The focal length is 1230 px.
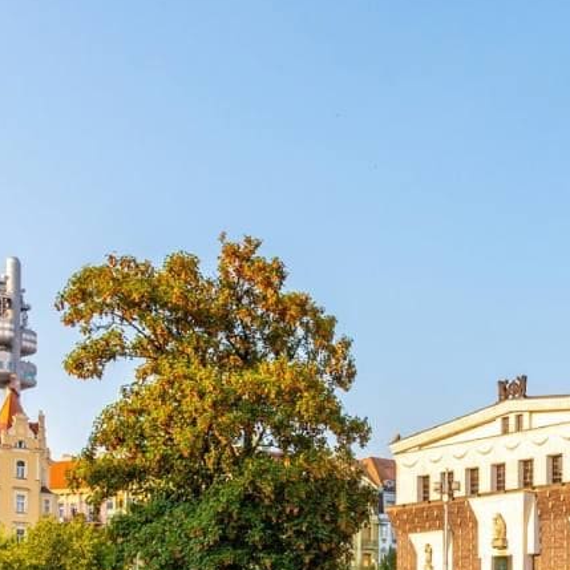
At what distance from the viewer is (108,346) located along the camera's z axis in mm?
26238

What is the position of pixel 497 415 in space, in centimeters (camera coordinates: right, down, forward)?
(1168, 714, 6682)

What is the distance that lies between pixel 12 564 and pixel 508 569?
83.8ft

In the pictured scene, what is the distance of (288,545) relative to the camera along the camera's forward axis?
965 inches

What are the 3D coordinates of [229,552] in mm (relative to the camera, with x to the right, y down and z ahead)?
(-1116, 5298, 24159)

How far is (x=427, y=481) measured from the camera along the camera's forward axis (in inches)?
2818

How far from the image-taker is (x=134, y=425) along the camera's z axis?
2540cm

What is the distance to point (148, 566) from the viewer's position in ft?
81.7

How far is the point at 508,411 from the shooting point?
66.2 m

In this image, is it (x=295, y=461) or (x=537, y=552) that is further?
(x=537, y=552)

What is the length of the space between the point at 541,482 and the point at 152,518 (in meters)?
40.8

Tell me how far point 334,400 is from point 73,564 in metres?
38.5

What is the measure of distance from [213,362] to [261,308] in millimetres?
1549

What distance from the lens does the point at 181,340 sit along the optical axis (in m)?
26.4

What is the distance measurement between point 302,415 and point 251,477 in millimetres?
1615

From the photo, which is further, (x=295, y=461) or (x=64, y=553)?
(x=64, y=553)

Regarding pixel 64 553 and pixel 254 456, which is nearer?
pixel 254 456

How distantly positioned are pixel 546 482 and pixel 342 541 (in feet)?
130

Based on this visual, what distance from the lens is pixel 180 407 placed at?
24.6m

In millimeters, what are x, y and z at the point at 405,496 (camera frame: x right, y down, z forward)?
(7236, 12660, 72811)

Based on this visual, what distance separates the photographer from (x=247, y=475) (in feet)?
80.3
